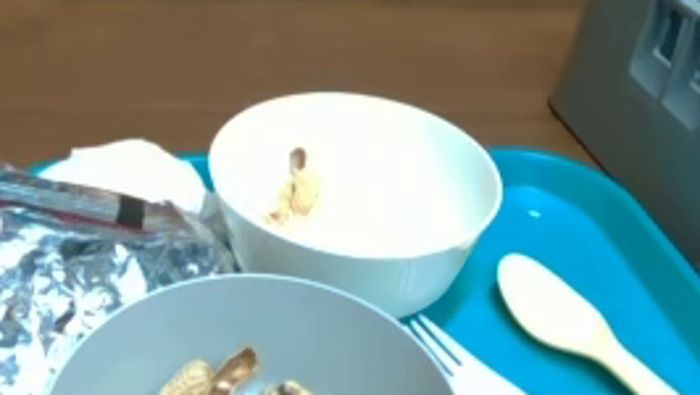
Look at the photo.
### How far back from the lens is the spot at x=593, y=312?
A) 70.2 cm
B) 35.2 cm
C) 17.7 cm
B

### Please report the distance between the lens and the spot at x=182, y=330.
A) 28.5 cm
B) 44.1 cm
A

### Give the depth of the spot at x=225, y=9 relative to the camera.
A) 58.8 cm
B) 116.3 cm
A

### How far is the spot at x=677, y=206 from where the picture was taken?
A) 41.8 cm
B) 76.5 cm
A

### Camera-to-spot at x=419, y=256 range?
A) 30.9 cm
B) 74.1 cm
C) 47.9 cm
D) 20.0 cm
A

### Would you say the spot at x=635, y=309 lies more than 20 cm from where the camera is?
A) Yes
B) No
A

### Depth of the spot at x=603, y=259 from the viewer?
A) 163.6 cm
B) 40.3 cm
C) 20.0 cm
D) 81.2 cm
B

